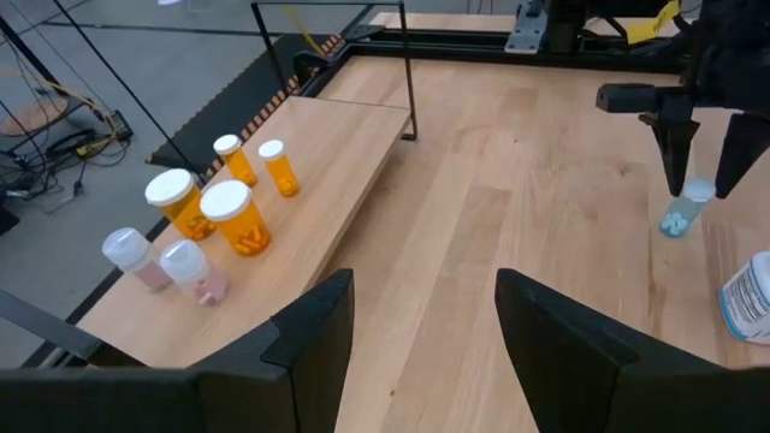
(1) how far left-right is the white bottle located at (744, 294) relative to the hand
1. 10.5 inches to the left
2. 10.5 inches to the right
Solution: 2. 10.5 inches to the right
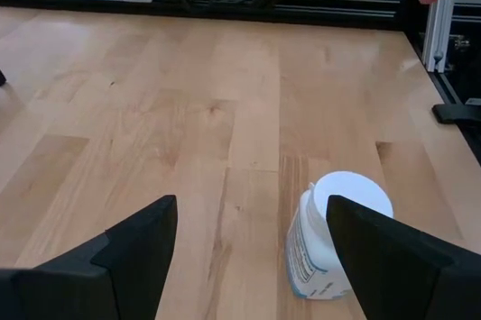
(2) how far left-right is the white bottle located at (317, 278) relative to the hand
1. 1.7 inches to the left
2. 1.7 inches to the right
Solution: 2. 1.7 inches to the right
